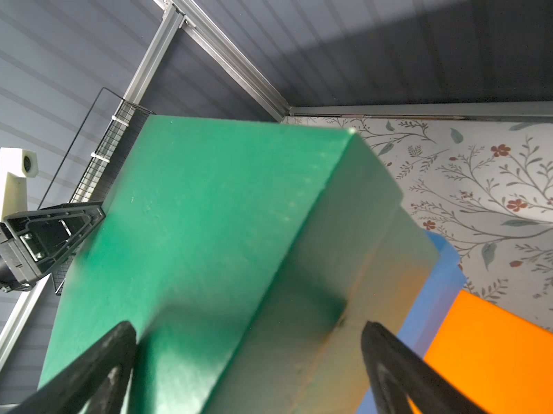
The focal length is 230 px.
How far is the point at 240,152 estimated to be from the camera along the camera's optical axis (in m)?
0.10

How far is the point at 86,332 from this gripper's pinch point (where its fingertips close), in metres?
0.11

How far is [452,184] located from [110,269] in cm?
43.9

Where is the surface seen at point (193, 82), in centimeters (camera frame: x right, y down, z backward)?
(-22.0, -30.3, -58.3)

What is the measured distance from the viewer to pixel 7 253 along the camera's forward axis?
20.8 centimetres

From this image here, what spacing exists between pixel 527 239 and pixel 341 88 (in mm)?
409

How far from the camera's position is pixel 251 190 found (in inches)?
3.24

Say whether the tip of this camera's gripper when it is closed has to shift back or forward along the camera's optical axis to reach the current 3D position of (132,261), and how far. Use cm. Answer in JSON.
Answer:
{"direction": "forward", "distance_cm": 3.2}

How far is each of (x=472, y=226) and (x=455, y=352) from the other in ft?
0.62

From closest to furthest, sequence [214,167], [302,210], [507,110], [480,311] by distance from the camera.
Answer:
1. [302,210]
2. [214,167]
3. [480,311]
4. [507,110]

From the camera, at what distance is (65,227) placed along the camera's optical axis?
235 mm

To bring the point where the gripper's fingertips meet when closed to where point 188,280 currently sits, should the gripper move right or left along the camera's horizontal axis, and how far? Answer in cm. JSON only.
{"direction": "left", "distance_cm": 2.3}

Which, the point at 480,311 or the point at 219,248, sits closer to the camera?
the point at 219,248

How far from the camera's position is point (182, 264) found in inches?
3.57

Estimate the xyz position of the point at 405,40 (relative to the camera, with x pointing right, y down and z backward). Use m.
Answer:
(0.195, -0.240, -0.378)

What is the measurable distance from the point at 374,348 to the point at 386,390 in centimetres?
1.3

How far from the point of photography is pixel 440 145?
403 millimetres

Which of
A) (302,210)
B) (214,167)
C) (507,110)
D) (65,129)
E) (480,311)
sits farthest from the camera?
(65,129)

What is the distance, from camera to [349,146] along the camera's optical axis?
0.218ft

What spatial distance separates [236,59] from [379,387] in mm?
693

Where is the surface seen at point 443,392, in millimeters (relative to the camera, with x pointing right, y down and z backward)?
(46, 48, -70)

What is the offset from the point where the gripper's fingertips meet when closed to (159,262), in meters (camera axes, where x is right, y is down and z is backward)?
(-0.046, -0.025, -0.009)

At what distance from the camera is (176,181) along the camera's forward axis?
133 mm

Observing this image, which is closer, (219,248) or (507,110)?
(219,248)

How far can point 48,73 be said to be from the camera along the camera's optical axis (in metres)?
0.40

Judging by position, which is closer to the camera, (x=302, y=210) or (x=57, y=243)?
(x=302, y=210)

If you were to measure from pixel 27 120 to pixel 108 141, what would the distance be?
13.9 centimetres
